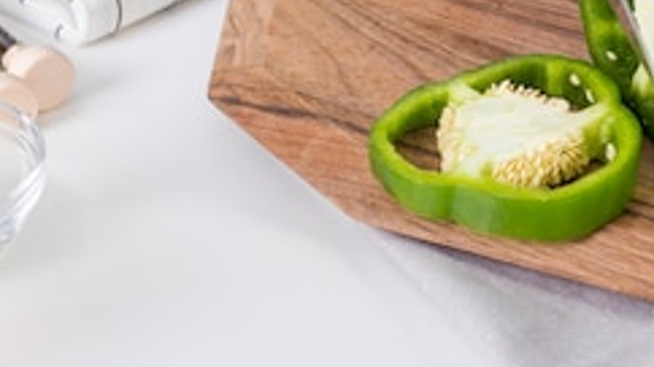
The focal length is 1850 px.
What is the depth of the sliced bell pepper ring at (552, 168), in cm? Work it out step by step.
Edge pixels: (367, 143), (642, 143)
Physical size: about 14.2 cm
Apparent size = 642 - 367 = 275 px
Depth = focal length * physical size / apparent size = 1850 * 14.2 / 275 = 95.5 cm
